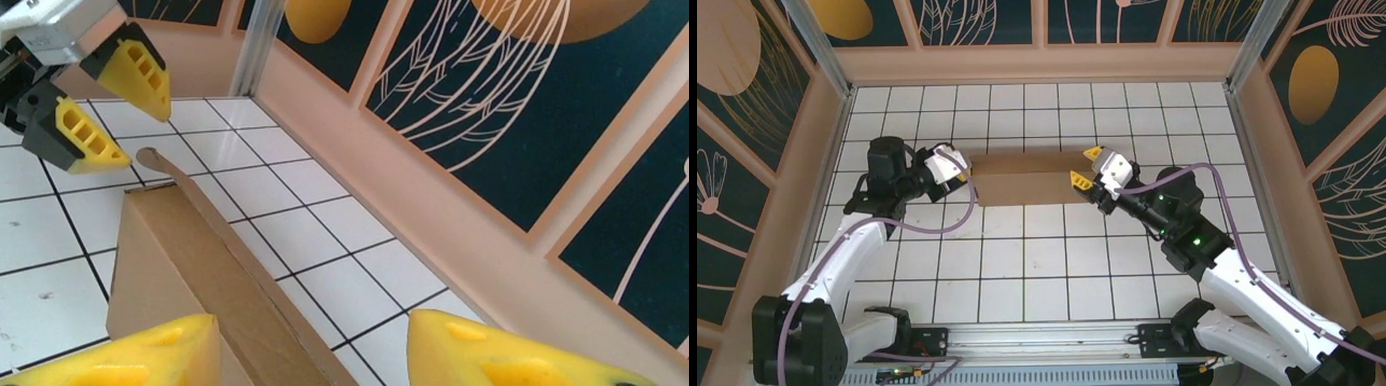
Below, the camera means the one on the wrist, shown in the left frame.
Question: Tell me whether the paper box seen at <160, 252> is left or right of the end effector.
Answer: Left

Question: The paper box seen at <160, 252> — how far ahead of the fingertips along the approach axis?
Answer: 17.9 cm

